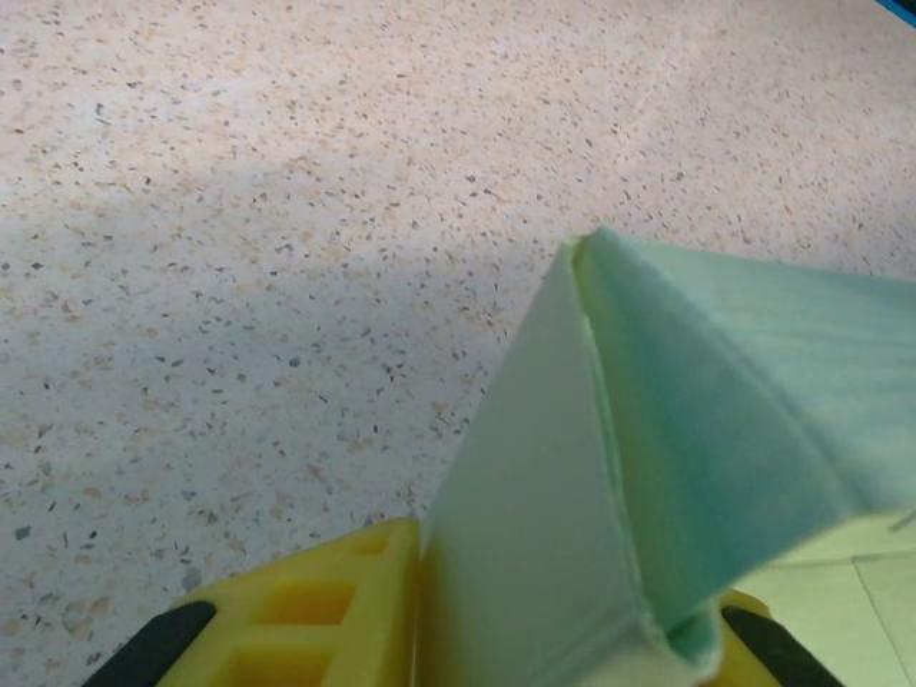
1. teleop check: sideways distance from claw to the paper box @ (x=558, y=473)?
Right 1.1 centimetres.
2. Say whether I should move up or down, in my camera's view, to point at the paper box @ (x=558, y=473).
Up.
